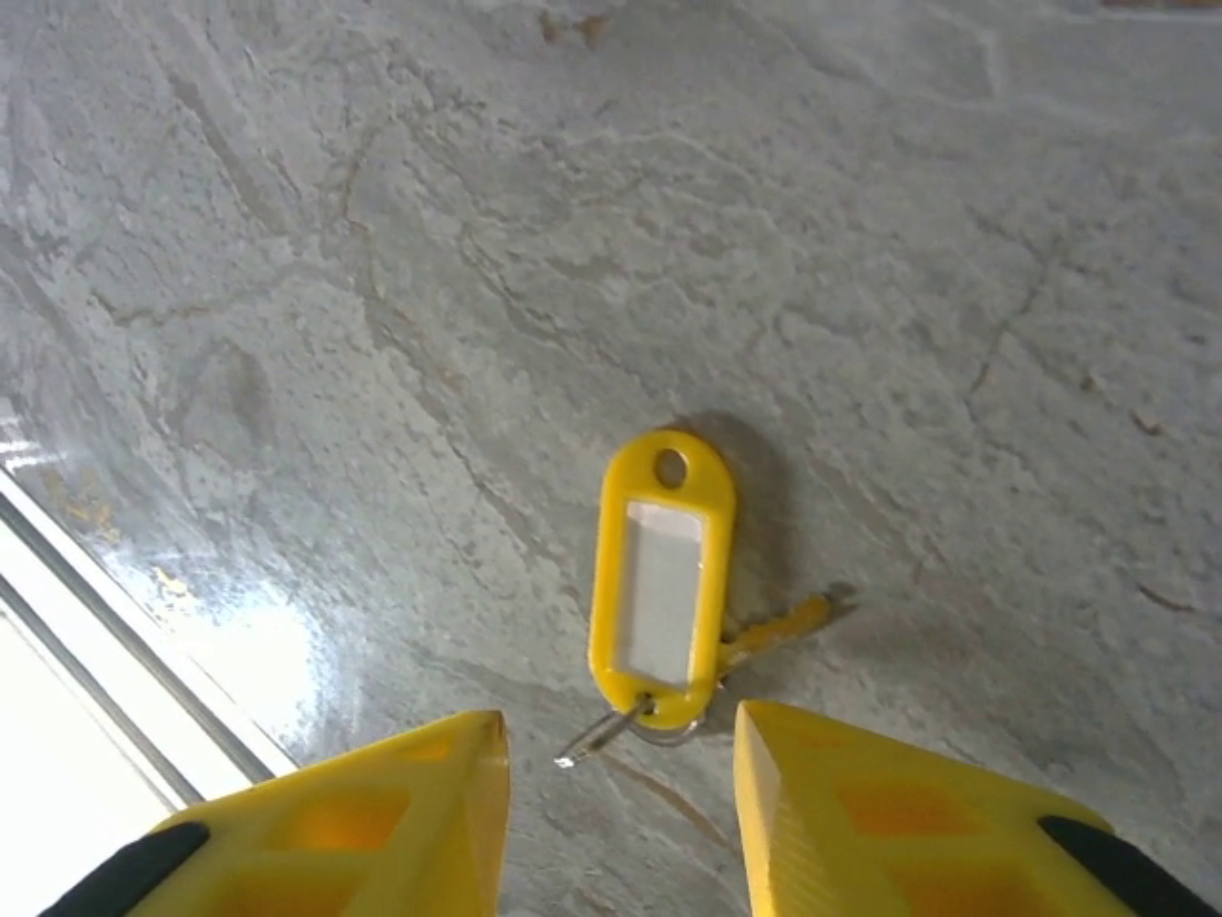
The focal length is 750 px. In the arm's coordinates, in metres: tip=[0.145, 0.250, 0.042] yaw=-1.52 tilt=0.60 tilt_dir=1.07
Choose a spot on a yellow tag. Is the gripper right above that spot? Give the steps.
Yellow tag: pixel (659, 583)
Going straight down, the gripper lands at: (702, 668)
Gap right in the picture ≈ -0.007 m
Gap up in the picture ≈ 0.012 m
Picture right, in the arm's axes = (cos(yaw), sin(yaw)) = (cos(-1.52), sin(-1.52)) = (0.051, -0.999)
Picture up, in the arm's axes = (-sin(yaw), cos(yaw)) = (0.999, 0.051)
Move = gap right · picture right + gap up · picture up = -0.007 · (0.051, -0.999) + 0.012 · (0.999, 0.051) = (0.012, 0.008) m
New position = tip + move = (0.145, 0.250) + (0.012, 0.008) = (0.157, 0.258) m
Length of the move = √(0.012² + 0.008²) = 0.014 m
Lined up (within 0.02 m)? 0.014 < 0.02, so yes
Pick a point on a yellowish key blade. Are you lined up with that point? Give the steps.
Yellowish key blade: pixel (787, 619)
Going straight down, the gripper lands at: (702, 668)
Gap right in the picture ≈ 0.012 m
Gap up in the picture ≈ 0.008 m
Picture right, in the arm's axes = (cos(yaw), sin(yaw)) = (cos(-1.52), sin(-1.52)) = (0.051, -0.999)
Picture up, in the arm's axes = (-sin(yaw), cos(yaw)) = (0.999, 0.051)
Move = gap right · picture right + gap up · picture up = 0.012 · (0.051, -0.999) + 0.008 · (0.999, 0.051) = (0.009, -0.012) m
New position = tip + move = (0.145, 0.250) + (0.009, -0.012) = (0.154, 0.238) m
Length of the move = √(0.009² + (-0.012)²) = 0.015 m
Lined up (within 0.02 m)? 0.015 < 0.02, so yes
